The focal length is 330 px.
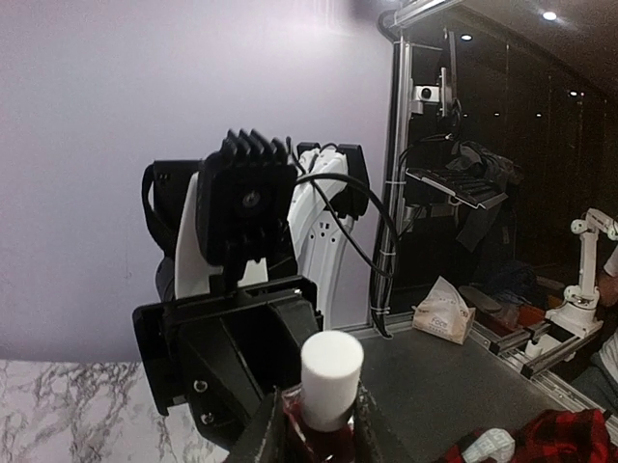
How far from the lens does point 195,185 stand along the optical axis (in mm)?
127

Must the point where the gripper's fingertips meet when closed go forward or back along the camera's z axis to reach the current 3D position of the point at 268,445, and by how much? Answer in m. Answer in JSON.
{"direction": "back", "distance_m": 0.026}

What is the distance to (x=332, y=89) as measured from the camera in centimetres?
61.7

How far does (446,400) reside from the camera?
20.77 inches

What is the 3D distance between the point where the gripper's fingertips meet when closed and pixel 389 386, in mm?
558

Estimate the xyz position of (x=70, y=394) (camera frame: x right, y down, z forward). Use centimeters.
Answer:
(-45.8, 29.3, 44.5)

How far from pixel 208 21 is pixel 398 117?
0.439 meters

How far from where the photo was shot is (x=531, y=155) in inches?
52.17

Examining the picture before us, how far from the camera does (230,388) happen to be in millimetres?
109

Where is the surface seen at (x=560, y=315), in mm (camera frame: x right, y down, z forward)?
(701, 223, 733)

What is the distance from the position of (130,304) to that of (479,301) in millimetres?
1216

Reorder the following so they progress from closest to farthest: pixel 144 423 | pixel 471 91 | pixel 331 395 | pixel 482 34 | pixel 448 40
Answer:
pixel 331 395 → pixel 144 423 → pixel 448 40 → pixel 482 34 → pixel 471 91

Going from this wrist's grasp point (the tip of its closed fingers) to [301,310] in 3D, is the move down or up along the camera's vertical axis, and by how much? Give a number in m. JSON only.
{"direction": "up", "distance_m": 0.019}

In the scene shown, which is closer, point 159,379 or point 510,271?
point 159,379

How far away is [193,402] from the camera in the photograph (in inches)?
5.00

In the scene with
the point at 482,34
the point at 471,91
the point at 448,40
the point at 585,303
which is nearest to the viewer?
the point at 448,40

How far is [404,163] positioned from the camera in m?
0.686

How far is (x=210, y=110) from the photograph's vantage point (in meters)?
0.556

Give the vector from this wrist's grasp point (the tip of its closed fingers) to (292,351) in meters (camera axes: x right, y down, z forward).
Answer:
(-0.011, -0.005, 0.040)

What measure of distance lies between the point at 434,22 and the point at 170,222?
0.707 m

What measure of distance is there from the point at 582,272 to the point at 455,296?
1.367 feet

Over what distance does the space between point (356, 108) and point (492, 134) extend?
896mm

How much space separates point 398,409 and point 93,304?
0.642 meters

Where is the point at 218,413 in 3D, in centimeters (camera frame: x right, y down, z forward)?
(-4.4, 8.1, 13.1)

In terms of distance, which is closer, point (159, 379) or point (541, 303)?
point (159, 379)

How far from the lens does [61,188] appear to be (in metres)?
0.495
